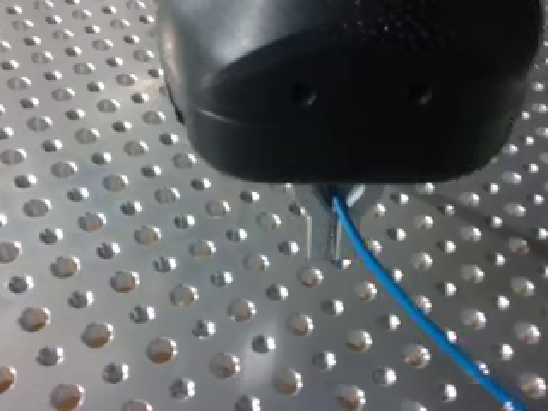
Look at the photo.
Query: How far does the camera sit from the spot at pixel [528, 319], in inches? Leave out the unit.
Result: 7.3
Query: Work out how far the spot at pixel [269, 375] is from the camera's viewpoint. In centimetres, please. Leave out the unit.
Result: 16.0
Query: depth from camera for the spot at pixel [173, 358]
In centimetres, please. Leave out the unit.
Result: 16.0
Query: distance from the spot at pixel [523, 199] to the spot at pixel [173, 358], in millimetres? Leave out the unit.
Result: 163
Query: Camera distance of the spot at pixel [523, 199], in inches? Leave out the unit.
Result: 8.9
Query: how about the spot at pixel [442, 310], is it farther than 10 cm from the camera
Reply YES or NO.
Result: YES
